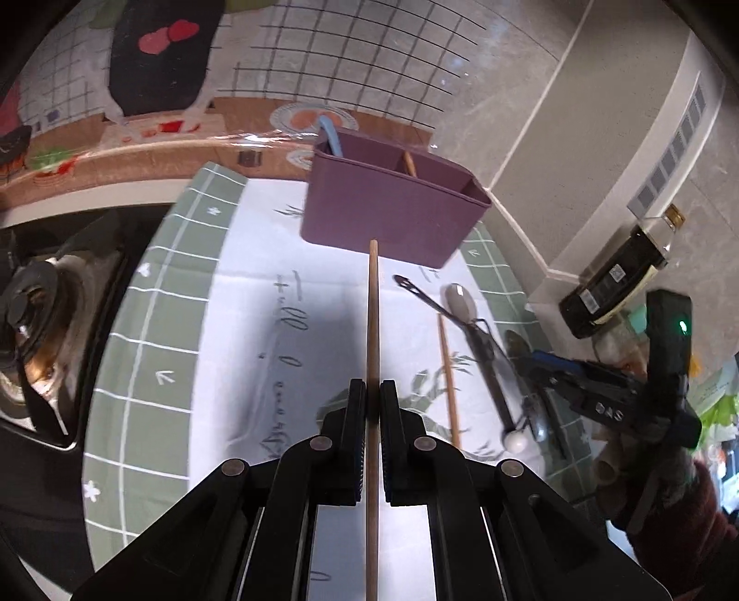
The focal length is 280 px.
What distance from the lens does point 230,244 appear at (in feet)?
0.833

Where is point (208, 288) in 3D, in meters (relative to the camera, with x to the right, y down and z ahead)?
(-0.140, -0.021, 0.216)

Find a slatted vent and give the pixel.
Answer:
[670, 157]

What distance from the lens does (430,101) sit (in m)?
0.303

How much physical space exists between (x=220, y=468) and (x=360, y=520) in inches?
5.29

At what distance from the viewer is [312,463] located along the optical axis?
0.070 metres

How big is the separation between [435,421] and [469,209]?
20.6 centimetres

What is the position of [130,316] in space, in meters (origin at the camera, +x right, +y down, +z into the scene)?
(-0.190, 0.003, 0.165)

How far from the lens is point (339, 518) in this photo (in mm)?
149

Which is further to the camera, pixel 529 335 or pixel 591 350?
pixel 591 350

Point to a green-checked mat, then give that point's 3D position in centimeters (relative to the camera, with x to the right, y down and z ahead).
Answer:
[139,324], at (-18.0, 0.9, 16.7)

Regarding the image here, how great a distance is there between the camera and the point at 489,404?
24.0 centimetres

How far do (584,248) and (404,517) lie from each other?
39.6 cm

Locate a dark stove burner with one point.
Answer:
(33, 319)

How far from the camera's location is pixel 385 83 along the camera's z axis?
276 millimetres

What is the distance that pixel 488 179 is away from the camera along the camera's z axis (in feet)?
1.395

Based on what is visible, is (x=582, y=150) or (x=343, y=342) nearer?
(x=343, y=342)

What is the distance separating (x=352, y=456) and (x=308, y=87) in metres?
0.378

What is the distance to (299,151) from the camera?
0.327m

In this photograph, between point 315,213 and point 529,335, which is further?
point 529,335

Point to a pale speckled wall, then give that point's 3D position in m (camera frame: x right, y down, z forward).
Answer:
(578,153), at (0.283, -0.217, 0.263)
